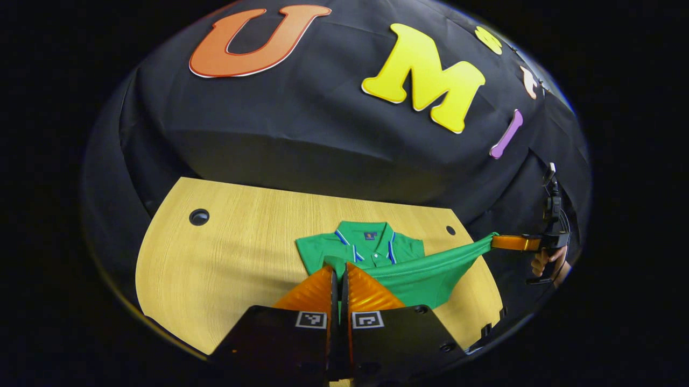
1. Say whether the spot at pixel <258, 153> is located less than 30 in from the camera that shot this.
Yep
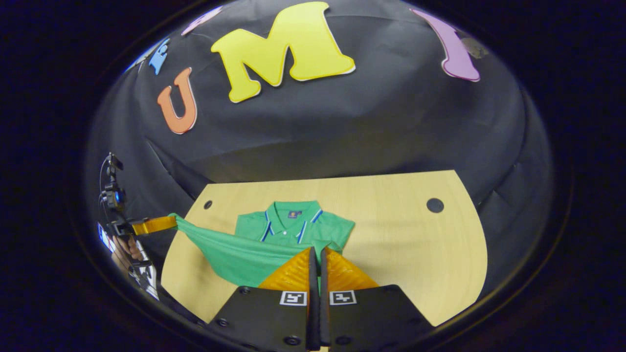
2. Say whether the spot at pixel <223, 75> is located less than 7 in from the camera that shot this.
Nope
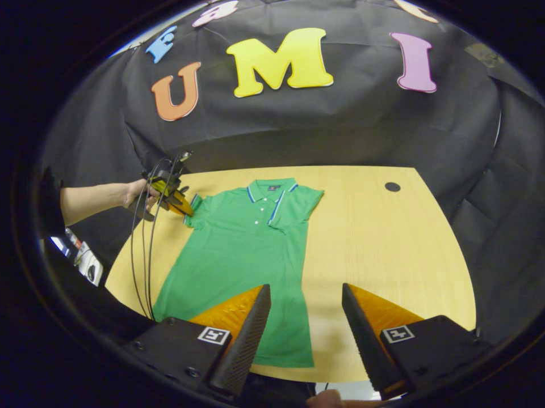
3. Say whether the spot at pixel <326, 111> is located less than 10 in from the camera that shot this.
Nope
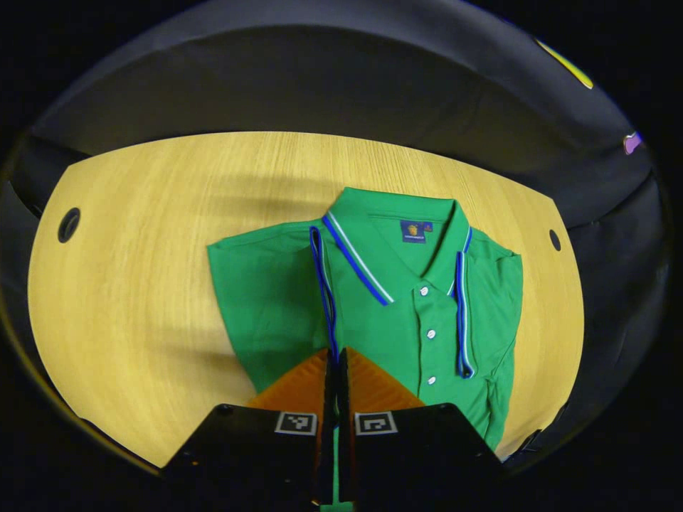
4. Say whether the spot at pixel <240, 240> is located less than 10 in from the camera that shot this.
Yep
